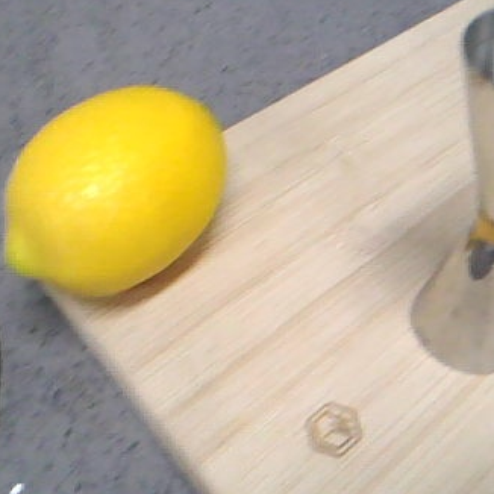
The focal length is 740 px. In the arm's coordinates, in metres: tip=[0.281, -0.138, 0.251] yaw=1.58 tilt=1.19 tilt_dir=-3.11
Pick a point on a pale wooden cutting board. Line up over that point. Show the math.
Pale wooden cutting board: at (278, 320)
Going straight down, the gripper lands: below the image
Error right in the image ≈ -0.002 m
Error up in the image ≈ 0.093 m
Image right, in the arm's axes = (cos(yaw), sin(yaw)) = (cos(1.58), sin(1.58)) = (-0.009, 1.000)
Image up, in the arm's axes = (-sin(yaw), cos(yaw)) = (-1.000, -0.009)
Move = error right * image right + error up * image up = -0.002 * (-0.009, 1.000) + 0.093 * (-1.000, -0.009) = (-0.093, -0.003) m
New position = tip + move = (0.281, -0.138) + (-0.093, -0.003) = (0.188, -0.141) m
Length of the move = sqrt((-0.093)^2 + (-0.003)^2) = 0.093 m
Lined up to begin with (within 0.02 m)? 0.093 >= 0.02, so no
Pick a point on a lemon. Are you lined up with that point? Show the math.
Lemon: at (115, 184)
Going straight down, the gripper lands: below the image
Error right in the image ≈ -0.054 m
Error up in the image ≈ 0.109 m
Image right, in the arm's axes = (cos(yaw), sin(yaw)) = (cos(1.58), sin(1.58)) = (-0.009, 1.000)
Image up, in the arm's axes = (-sin(yaw), cos(yaw)) = (-1.000, -0.009)
Move = error right * image right + error up * image up = -0.054 * (-0.009, 1.000) + 0.109 * (-1.000, -0.009) = (-0.109, -0.055) m
New position = tip + move = (0.281, -0.138) + (-0.109, -0.055) = (0.172, -0.193) m
Length of the move = sqrt((-0.109)^2 + (-0.055)^2) = 0.122 m
Lined up (within 0.02 m)? 0.122 >= 0.02, so no
